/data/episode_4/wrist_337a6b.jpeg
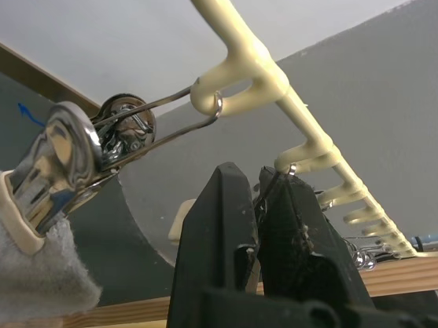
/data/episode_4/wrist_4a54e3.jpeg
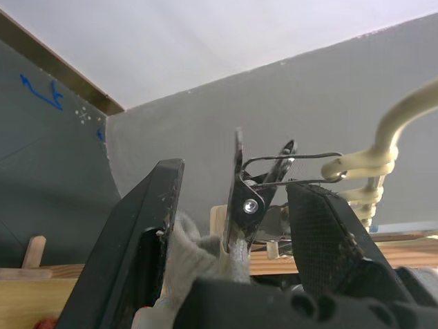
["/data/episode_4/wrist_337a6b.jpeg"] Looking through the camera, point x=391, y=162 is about 63 cm away.
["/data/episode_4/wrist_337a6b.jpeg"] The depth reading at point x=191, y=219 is 7 cm.
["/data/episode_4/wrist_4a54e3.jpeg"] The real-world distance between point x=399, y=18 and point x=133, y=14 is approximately 71 cm.
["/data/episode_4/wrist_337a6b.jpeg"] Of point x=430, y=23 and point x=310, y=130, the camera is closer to point x=310, y=130.
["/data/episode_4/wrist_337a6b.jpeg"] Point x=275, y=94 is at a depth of 8 cm.
